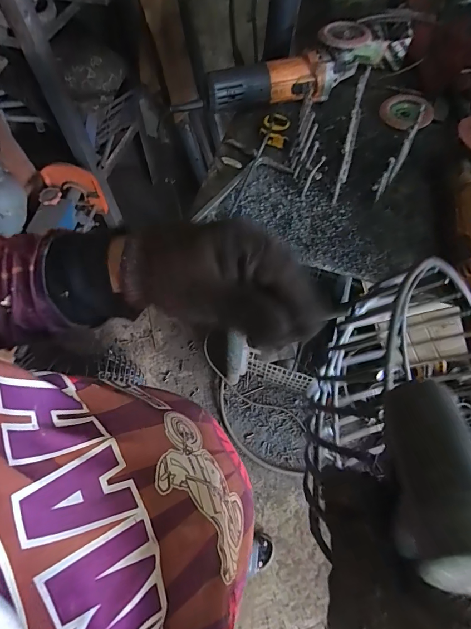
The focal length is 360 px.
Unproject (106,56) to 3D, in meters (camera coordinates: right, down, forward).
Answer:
(-0.424, -0.843, 1.192)

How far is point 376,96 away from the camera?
659mm

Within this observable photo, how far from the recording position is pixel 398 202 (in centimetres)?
56.4

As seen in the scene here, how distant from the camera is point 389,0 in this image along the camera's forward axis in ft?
2.450

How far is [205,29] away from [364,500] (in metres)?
1.366

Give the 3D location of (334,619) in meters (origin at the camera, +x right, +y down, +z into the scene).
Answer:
(0.047, 0.144, 0.173)

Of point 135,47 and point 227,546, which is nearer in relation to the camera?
point 227,546

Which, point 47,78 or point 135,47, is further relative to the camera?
point 135,47

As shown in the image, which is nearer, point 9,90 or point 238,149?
point 238,149

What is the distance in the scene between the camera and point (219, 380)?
1.334m

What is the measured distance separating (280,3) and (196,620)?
31.22 inches

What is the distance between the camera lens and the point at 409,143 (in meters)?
0.493

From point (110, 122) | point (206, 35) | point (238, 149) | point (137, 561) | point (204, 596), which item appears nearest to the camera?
point (137, 561)

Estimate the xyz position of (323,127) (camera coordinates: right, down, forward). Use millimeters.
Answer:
(155, -328, 639)

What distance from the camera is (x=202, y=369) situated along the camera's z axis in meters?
1.367

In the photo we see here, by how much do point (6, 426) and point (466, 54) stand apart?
33.19 inches

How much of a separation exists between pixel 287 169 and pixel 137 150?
1.238 meters

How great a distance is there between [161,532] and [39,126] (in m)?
1.494

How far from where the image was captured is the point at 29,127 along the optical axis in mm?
1319

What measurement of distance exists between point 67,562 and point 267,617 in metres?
1.135

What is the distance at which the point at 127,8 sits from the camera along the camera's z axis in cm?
102.9

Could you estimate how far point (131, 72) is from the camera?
1.224m

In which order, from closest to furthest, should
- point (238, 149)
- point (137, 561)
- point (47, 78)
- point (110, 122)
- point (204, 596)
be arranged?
point (137, 561)
point (204, 596)
point (238, 149)
point (47, 78)
point (110, 122)
